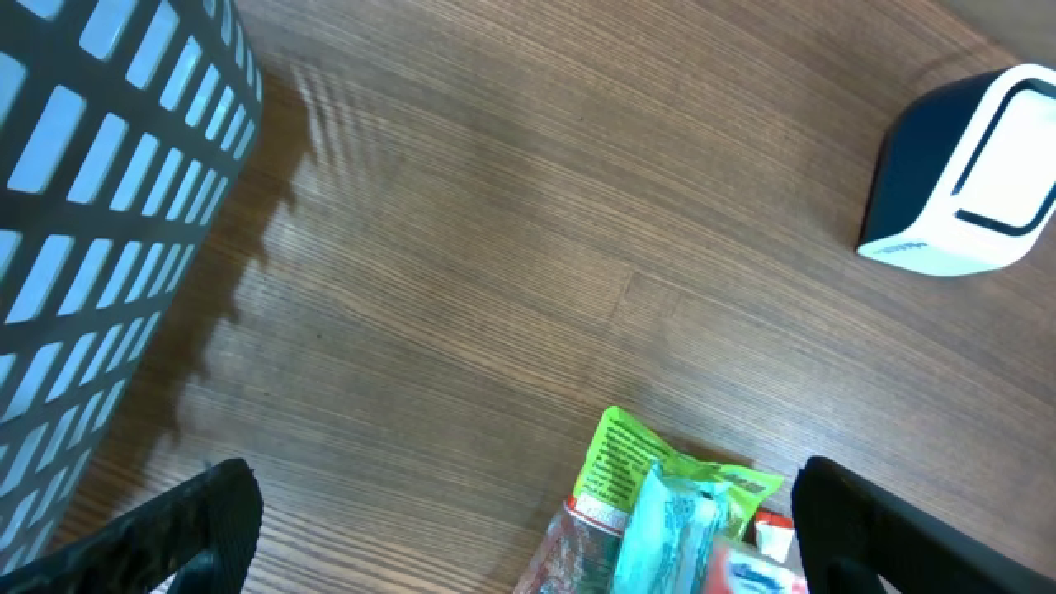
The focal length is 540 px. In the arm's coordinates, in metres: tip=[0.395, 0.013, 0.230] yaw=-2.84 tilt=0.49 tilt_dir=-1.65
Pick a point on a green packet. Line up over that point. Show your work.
Green packet: pixel (624, 451)
Going straight down, the gripper lands at: (452, 349)
Gap right in the picture ≈ 0.106 m
Gap up in the picture ≈ -0.063 m
Picture right, in the arm's axes = (cos(yaw), sin(yaw)) = (cos(-2.84), sin(-2.84)) = (-0.955, -0.297)
Picture up, in the arm's axes = (-sin(yaw), cos(yaw)) = (0.297, -0.955)
Move = gap right × picture right + gap up × picture up = 0.106 × (-0.955, -0.297) + (-0.063) × (0.297, -0.955) = (-0.120, 0.029) m
Goal = tip + move = (0.395, 0.013) + (-0.120, 0.029) = (0.275, 0.042) m
Length of the move = √((-0.120)² + 0.029²) = 0.123 m
Lined up to begin with (within 0.02 m)? 0.123 ≥ 0.02, so no
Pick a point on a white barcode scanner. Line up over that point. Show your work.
White barcode scanner: pixel (962, 198)
Going straight down, the gripper lands at: (452, 349)
Gap right in the picture ≈ 0.302 m
Gap up in the picture ≈ 0.096 m
Picture right, in the arm's axes = (cos(yaw), sin(yaw)) = (cos(-2.84), sin(-2.84)) = (-0.955, -0.297)
Picture up, in the arm's axes = (-sin(yaw), cos(yaw)) = (0.297, -0.955)
Move = gap right × picture right + gap up × picture up = 0.302 × (-0.955, -0.297) + 0.096 × (0.297, -0.955) = (-0.260, -0.181) m
Goal = tip + move = (0.395, 0.013) + (-0.260, -0.181) = (0.135, -0.168) m
Length of the move = √((-0.260)² + (-0.181)²) = 0.317 m
Lined up to begin with (within 0.02 m)? 0.317 ≥ 0.02, so no
